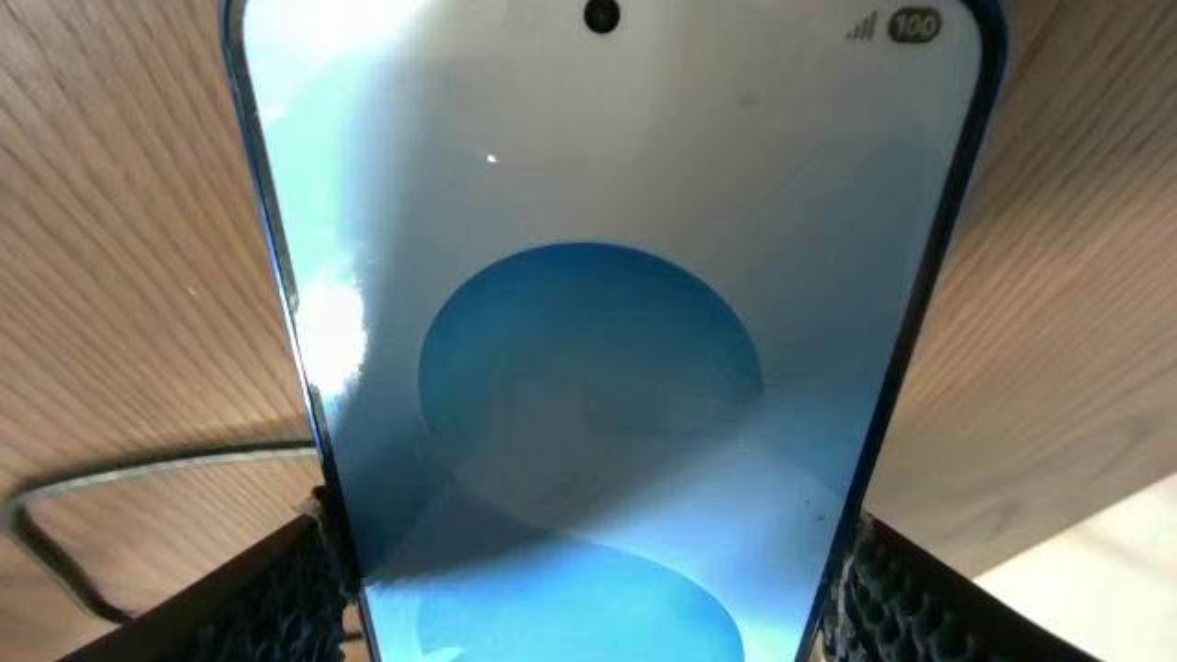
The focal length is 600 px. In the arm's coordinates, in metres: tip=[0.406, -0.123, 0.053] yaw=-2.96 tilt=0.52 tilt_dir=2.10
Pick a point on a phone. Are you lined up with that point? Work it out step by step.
Phone: pixel (611, 195)
Spot straight below the gripper: (587, 543)
Error right in the picture: about 0.006 m
Error up in the picture: about 0.055 m
Picture right, in the arm's axes = (cos(yaw), sin(yaw)) = (cos(-2.96), sin(-2.96)) = (-0.984, -0.181)
Picture up, in the arm's axes = (-sin(yaw), cos(yaw)) = (0.181, -0.984)
Move = error right * picture right + error up * picture up = 0.006 * (-0.984, -0.181) + 0.055 * (0.181, -0.984) = (0.004, -0.055) m
Goal = tip + move = (0.406, -0.123) + (0.004, -0.055) = (0.410, -0.178) m
Length of the move = sqrt(0.004^2 + (-0.055)^2) = 0.055 m
Lined up (within 0.02 m)? 0.055 >= 0.02, so no
